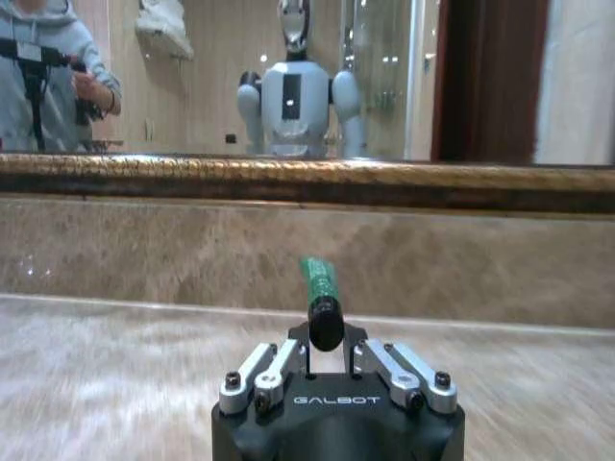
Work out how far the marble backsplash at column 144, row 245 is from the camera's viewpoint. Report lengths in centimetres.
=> approx. 49 centimetres
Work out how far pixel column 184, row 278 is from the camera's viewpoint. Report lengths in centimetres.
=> approx. 49 centimetres
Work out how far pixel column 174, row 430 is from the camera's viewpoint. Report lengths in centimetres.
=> approx. 27 centimetres
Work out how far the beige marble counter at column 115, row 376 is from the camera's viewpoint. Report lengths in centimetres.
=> approx. 34 centimetres
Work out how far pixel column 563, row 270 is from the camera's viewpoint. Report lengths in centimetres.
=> approx. 45 centimetres
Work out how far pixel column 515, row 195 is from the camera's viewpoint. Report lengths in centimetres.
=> approx. 44 centimetres
